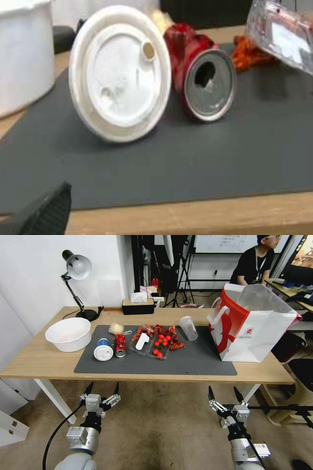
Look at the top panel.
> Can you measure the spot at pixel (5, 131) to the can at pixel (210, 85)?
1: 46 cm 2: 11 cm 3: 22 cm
3
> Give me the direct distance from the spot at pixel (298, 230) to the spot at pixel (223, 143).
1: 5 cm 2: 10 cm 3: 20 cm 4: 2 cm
2
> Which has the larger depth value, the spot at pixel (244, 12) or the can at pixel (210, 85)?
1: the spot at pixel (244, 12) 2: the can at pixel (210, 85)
1
